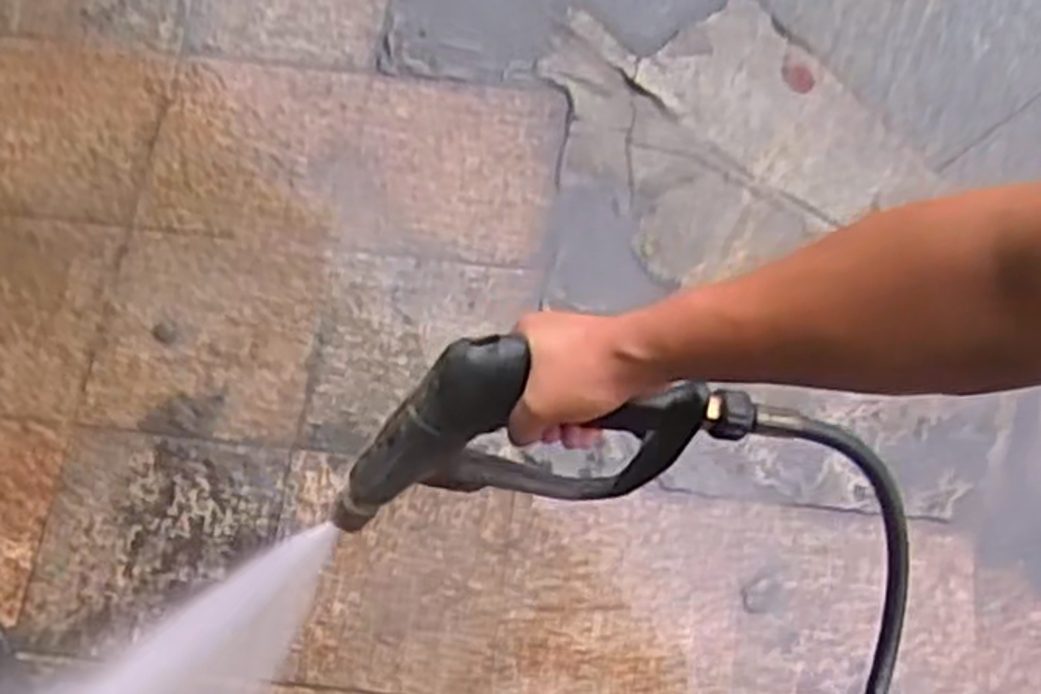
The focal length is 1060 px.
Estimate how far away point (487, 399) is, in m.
0.678
